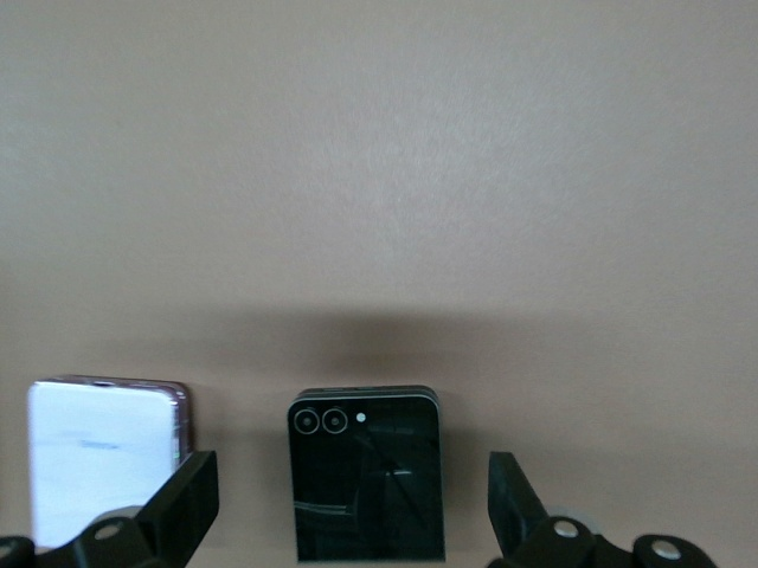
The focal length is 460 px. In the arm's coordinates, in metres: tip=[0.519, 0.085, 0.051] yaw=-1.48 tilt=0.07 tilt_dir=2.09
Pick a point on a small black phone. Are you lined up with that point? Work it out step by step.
Small black phone: at (367, 485)
Going straight down, the gripper lands at: (365, 417)
Offset right in the picture: about 0.000 m
Offset up in the picture: about -0.032 m
Picture right, in the arm's axes = (cos(yaw), sin(yaw)) = (cos(-1.48), sin(-1.48)) = (0.091, -0.996)
Picture up, in the arm's axes = (-sin(yaw), cos(yaw)) = (0.996, 0.091)
Move = offset right * picture right + offset up * picture up = 0.000 * (0.091, -0.996) + (-0.032) * (0.996, 0.091) = (-0.032, -0.003) m
New position = tip + move = (0.519, 0.085) + (-0.032, -0.003) = (0.487, 0.082) m
Distance to move = sqrt((-0.032)^2 + (-0.003)^2) = 0.032 m
Lined up (within 0.02 m)? 0.032 >= 0.02, so no
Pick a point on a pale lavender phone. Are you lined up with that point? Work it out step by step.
Pale lavender phone: at (101, 454)
Going straight down, the gripper lands at: (365, 417)
Offset right in the picture: about -0.130 m
Offset up in the picture: about -0.022 m
Picture right, in the arm's axes = (cos(yaw), sin(yaw)) = (cos(-1.48), sin(-1.48)) = (0.091, -0.996)
Picture up, in the arm's axes = (-sin(yaw), cos(yaw)) = (0.996, 0.091)
Move = offset right * picture right + offset up * picture up = -0.130 * (0.091, -0.996) + (-0.022) * (0.996, 0.091) = (-0.034, 0.127) m
New position = tip + move = (0.519, 0.085) + (-0.034, 0.127) = (0.485, 0.212) m
Distance to move = sqrt((-0.034)^2 + 0.127^2) = 0.131 m
Lined up (within 0.02 m)? 0.131 >= 0.02, so no
